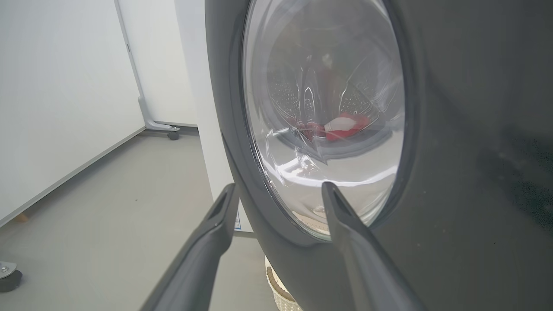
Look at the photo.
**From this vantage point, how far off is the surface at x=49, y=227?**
47.8 cm

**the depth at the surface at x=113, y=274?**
43.7 cm

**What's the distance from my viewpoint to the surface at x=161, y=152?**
79.1 cm

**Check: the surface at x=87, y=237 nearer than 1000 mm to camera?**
Yes

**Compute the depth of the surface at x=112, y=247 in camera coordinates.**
48.0 cm

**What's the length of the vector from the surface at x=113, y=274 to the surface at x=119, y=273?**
1.2 cm

